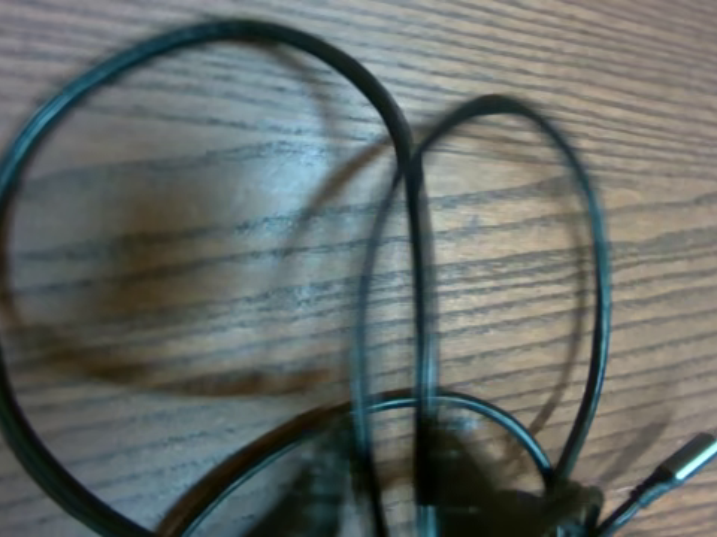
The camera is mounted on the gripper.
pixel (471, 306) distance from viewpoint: 16 centimeters
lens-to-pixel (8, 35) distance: 12 centimeters
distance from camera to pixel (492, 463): 16 centimeters
